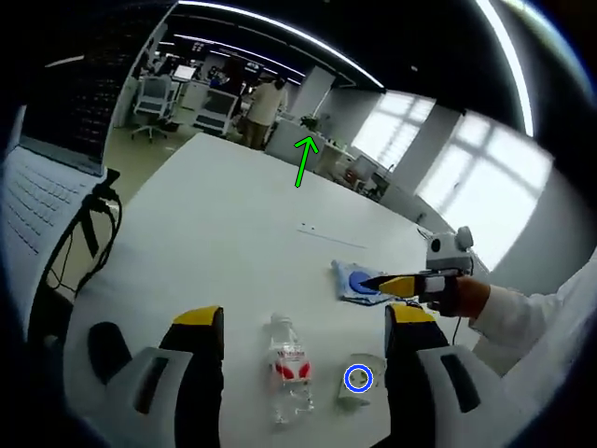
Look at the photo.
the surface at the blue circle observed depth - 9in
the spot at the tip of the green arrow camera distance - 65in
